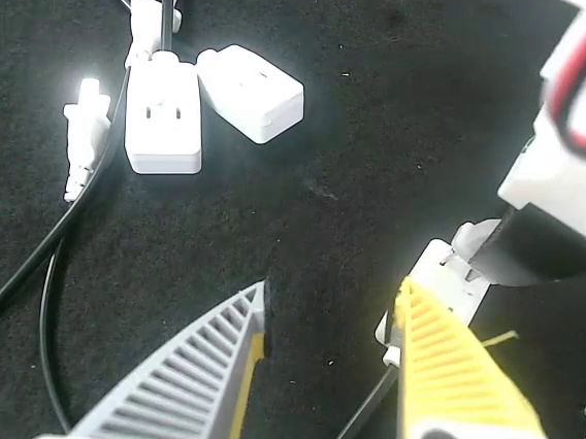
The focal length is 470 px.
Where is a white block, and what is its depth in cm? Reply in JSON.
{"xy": [253, 80], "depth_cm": 22.1}
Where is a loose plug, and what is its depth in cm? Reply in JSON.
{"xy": [84, 125], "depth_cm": 20.2}
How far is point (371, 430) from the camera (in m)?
0.177
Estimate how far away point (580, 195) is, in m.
0.108
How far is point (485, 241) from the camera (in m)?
0.160
